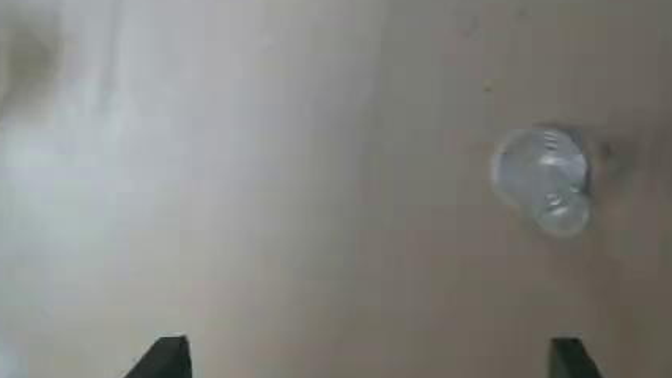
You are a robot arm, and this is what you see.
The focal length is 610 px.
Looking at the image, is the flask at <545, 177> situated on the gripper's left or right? For the flask at <545, 177>, it's right.
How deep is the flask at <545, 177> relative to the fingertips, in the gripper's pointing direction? 16.4 in from the fingertips.
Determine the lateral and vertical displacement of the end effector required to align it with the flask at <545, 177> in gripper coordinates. The gripper should go 5.3 in right and 1.4 in down.
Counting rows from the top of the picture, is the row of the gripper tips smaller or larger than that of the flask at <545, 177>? The row number is larger for the gripper tips.
